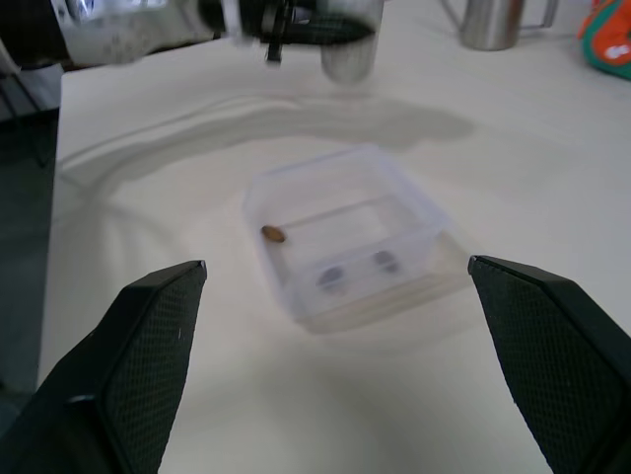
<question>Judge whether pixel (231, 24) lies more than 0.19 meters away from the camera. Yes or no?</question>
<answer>yes</answer>
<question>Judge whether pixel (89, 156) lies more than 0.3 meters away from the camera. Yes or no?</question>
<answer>yes</answer>
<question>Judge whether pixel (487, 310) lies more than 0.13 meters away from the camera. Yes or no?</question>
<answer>no</answer>
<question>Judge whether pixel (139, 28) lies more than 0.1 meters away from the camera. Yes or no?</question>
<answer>yes</answer>
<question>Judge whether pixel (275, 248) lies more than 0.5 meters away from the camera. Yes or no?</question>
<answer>no</answer>
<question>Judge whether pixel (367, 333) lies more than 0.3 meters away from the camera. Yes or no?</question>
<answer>no</answer>
